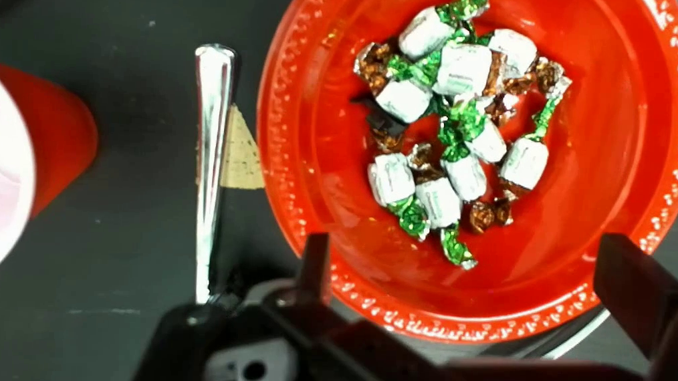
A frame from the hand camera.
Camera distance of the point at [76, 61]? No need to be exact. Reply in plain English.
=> In this image, the depth of the point at [76, 61] is roughly 9 inches.
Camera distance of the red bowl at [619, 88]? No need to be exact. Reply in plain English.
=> In this image, the depth of the red bowl at [619, 88] is roughly 8 inches.
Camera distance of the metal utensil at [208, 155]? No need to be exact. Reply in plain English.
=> In this image, the depth of the metal utensil at [208, 155] is roughly 9 inches.
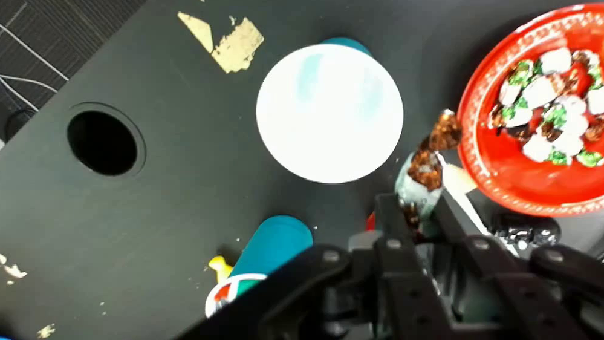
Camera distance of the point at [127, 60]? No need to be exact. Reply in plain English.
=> In this image, the depth of the point at [127, 60] is roughly 17 inches.
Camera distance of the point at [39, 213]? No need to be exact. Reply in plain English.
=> In this image, the depth of the point at [39, 213] is roughly 21 inches.
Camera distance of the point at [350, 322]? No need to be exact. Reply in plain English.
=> In this image, the depth of the point at [350, 322] is roughly 5 inches.
